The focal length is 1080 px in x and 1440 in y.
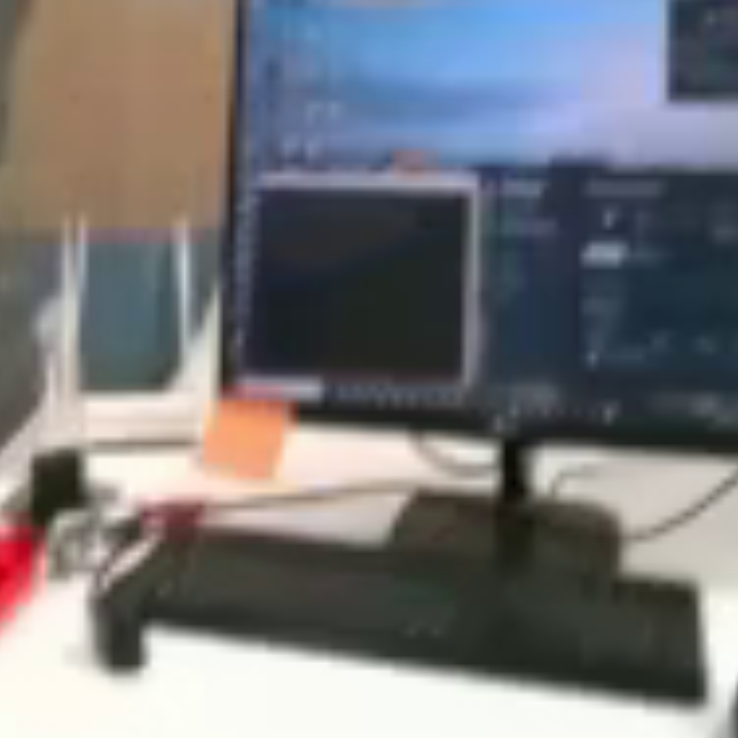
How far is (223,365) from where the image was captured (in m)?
1.032

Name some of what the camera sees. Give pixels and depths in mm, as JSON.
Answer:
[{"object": "monitor", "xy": [529, 192], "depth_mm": 964}]

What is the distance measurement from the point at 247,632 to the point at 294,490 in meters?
0.319

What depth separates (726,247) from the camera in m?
0.924

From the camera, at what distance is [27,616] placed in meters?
0.837

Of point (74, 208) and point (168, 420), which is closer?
point (168, 420)

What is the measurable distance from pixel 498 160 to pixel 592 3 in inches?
5.33

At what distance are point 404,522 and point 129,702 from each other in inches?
13.98

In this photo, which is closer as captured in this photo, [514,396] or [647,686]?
[647,686]

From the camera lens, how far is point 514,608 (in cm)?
83.0

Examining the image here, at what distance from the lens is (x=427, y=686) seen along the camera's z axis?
75.0 cm

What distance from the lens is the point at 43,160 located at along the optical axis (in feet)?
9.147

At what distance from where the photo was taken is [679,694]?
29.11 inches

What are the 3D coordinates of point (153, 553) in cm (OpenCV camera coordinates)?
(-18.1, 11.5, 91.3)

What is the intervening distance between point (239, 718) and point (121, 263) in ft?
6.062

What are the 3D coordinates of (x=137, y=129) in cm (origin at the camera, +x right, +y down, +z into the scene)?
(-60.1, -46.9, 274.6)

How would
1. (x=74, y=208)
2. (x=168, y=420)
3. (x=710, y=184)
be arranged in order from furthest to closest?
(x=74, y=208)
(x=168, y=420)
(x=710, y=184)

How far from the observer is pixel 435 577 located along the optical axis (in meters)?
0.878
